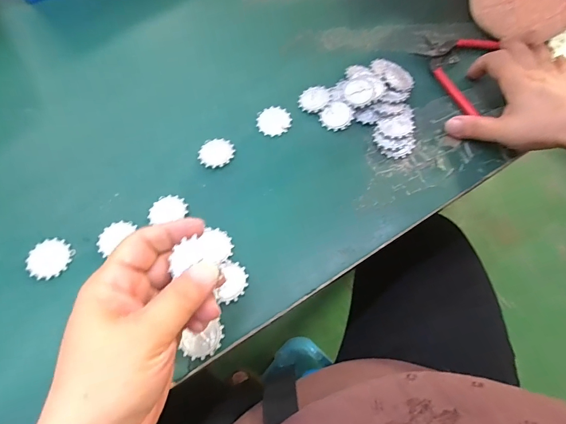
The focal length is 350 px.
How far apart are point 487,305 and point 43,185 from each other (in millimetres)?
541

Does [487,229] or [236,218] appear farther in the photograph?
[487,229]

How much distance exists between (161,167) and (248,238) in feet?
0.373

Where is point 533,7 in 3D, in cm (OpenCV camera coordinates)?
(24.3, -19.8, 33.5)

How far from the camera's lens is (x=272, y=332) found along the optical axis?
2.902 feet

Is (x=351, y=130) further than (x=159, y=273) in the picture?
Yes

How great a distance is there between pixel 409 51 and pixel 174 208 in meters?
0.305

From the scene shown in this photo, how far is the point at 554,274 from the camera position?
3.264 ft

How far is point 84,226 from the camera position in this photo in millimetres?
312

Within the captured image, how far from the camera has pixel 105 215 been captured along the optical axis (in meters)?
0.316

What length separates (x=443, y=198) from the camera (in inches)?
12.44

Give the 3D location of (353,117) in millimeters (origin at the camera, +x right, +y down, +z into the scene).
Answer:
(70, -94, 346)

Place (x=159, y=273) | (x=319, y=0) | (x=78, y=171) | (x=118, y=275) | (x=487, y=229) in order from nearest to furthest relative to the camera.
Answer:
1. (x=118, y=275)
2. (x=159, y=273)
3. (x=78, y=171)
4. (x=319, y=0)
5. (x=487, y=229)

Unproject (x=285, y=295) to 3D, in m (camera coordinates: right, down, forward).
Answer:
(0.002, 0.069, 0.285)

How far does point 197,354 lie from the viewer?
10.25 inches

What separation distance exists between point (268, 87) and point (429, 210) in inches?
8.18

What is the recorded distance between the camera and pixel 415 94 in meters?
0.364

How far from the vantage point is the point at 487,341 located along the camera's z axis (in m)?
0.443

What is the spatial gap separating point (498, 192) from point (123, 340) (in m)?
1.173

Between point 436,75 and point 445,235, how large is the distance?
0.241 metres

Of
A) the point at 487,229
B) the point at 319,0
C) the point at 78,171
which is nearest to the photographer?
the point at 78,171

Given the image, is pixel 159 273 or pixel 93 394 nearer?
pixel 93 394

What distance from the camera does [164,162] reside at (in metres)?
0.337
